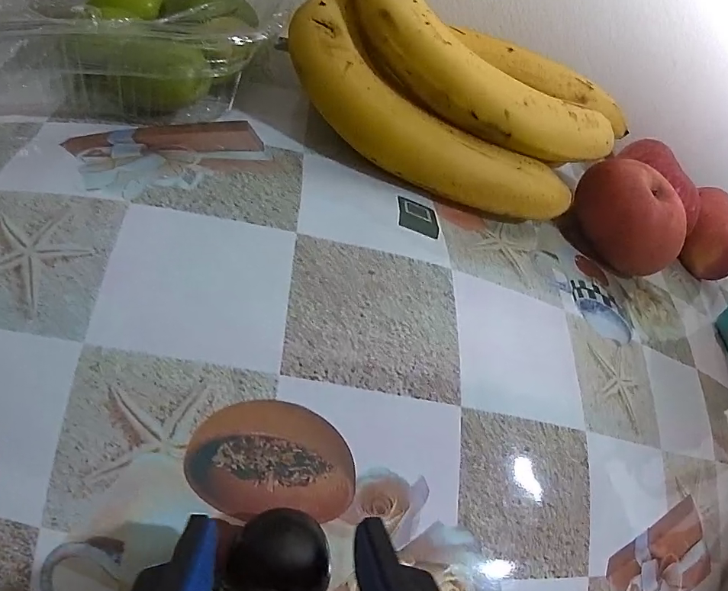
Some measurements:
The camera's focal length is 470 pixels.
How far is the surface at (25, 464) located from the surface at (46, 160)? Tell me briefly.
13.5 cm
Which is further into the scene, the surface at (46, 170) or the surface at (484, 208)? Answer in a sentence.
My answer is the surface at (484, 208).
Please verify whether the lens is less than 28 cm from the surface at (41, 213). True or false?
True.
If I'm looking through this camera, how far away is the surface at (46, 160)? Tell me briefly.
Around 16.8 cm.
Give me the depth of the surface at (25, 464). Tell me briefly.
About 10.5 cm from the camera.
